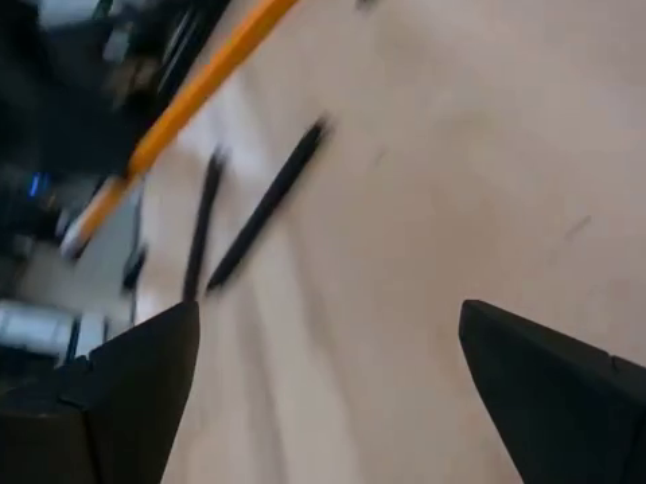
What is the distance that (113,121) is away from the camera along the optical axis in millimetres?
157

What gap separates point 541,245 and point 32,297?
11.886ft

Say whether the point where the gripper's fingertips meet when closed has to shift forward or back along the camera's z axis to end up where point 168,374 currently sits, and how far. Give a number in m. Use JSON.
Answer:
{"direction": "back", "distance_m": 0.027}

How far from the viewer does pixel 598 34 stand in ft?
0.511

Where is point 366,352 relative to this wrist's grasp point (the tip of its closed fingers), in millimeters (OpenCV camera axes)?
(17, 28, 76)

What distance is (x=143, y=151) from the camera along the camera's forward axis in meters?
0.152

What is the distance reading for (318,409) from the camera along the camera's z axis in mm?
196

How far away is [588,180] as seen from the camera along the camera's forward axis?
0.142m

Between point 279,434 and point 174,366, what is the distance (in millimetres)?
142

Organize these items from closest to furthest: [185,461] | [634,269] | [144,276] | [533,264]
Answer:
[634,269]
[533,264]
[185,461]
[144,276]

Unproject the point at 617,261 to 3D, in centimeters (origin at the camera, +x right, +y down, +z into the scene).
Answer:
(8.3, 0.6, 12.9)

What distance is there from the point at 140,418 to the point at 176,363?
16mm

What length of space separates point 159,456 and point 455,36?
0.207 meters

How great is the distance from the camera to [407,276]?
0.599 ft

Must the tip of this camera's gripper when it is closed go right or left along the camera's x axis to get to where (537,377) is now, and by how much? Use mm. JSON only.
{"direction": "right", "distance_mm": 37}

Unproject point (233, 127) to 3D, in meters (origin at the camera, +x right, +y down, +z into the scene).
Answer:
(-0.079, -0.100, 0.375)

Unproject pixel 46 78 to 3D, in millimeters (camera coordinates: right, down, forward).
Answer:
(-105, -62, 156)

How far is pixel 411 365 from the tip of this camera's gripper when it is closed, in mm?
72

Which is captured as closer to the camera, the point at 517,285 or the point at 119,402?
the point at 119,402

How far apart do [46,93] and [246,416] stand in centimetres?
18.1

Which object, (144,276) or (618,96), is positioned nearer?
(618,96)

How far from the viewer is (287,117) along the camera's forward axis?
0.305 m

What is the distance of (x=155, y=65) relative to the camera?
0.249m

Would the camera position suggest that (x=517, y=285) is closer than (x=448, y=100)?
Yes

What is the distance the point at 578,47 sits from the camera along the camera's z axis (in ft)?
0.523

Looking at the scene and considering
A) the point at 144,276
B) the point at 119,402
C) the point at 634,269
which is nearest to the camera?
the point at 119,402

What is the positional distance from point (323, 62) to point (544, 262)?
20.7 cm
